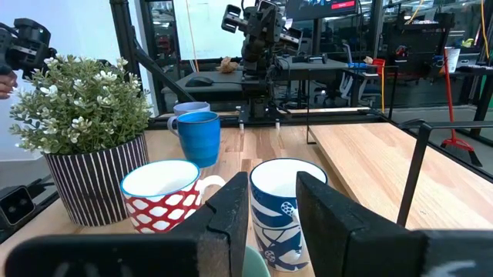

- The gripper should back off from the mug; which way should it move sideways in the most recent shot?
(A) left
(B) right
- B
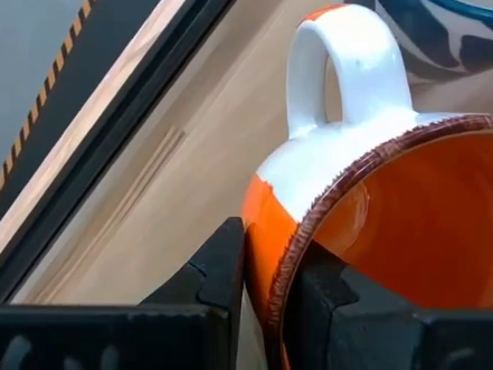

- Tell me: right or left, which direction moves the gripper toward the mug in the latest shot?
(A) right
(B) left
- A
